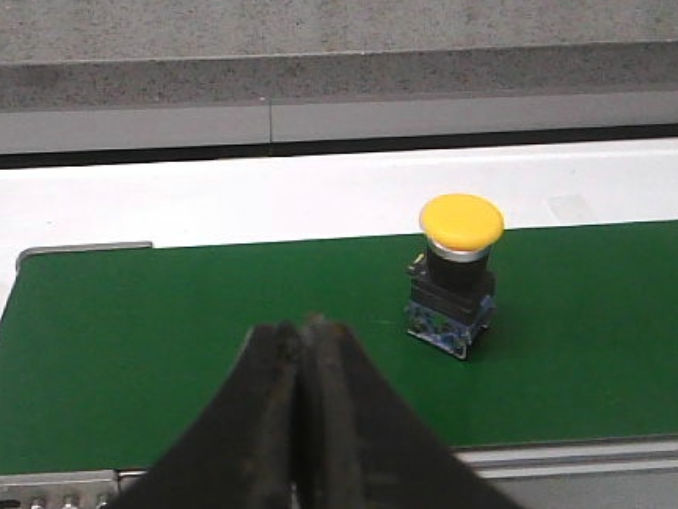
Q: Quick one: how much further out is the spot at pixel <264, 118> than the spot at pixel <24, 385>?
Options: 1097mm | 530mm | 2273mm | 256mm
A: 256mm
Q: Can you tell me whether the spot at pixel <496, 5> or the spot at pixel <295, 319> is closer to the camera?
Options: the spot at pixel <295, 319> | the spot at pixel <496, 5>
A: the spot at pixel <295, 319>
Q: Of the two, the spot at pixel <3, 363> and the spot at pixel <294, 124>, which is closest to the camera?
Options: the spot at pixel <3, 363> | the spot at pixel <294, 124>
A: the spot at pixel <3, 363>
